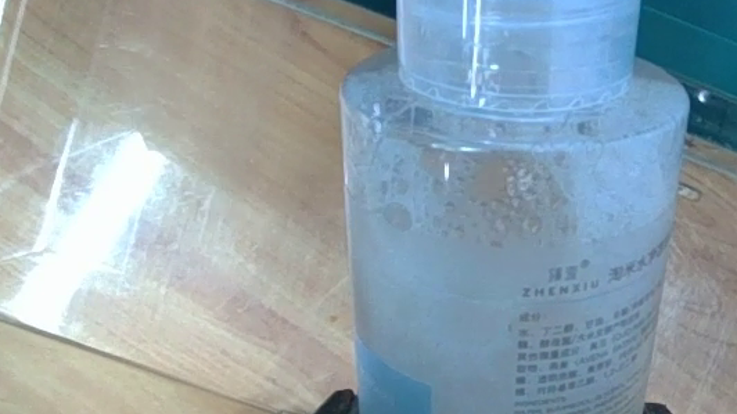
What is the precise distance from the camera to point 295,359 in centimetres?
30.6

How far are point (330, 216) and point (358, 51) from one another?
2.11 inches

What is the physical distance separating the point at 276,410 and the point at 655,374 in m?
0.131

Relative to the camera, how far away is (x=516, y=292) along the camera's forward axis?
0.324 feet

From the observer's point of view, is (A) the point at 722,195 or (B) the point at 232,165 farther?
(B) the point at 232,165

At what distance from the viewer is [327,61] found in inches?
11.76

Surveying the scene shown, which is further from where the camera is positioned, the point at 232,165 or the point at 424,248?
the point at 232,165

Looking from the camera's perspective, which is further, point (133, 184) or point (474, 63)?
point (133, 184)

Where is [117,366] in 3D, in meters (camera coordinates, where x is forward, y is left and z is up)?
(0.315, 0.084, -0.055)

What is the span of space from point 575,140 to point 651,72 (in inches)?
0.94

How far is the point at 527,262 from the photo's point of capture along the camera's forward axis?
0.097 metres

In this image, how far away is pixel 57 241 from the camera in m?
0.314

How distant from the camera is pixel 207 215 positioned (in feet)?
1.008

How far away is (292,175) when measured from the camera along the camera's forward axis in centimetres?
30.3

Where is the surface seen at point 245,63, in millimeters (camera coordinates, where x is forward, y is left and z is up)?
(302, 37, 45)

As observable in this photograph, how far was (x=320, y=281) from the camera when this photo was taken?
0.304 metres

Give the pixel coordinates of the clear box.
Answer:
(154, 256)

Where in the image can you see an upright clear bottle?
(509, 297)

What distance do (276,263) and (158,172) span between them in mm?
48
